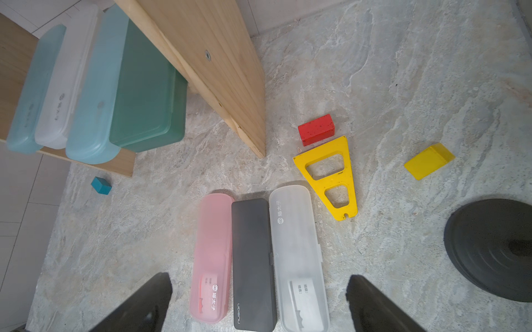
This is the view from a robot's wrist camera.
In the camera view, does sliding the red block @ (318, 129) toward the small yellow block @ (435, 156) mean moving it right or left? Right
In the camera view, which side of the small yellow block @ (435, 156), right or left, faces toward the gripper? Left
